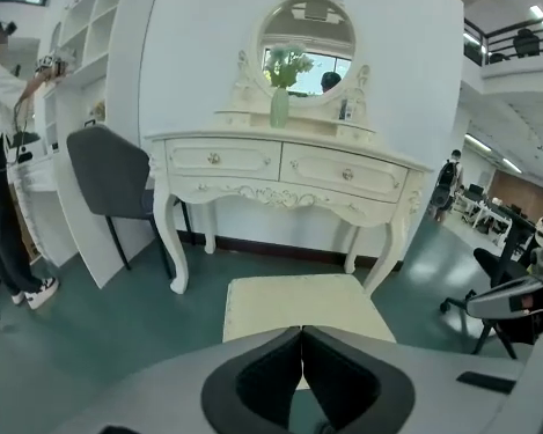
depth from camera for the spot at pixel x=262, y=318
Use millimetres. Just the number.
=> 305
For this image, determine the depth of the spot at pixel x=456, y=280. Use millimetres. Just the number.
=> 972
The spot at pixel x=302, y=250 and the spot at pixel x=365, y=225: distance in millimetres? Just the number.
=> 634
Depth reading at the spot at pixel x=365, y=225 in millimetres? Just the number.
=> 524
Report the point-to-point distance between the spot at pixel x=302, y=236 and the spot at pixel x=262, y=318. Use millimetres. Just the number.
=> 825
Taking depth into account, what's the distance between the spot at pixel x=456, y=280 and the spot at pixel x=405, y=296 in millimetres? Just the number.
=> 775
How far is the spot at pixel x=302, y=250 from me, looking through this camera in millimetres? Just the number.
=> 1117
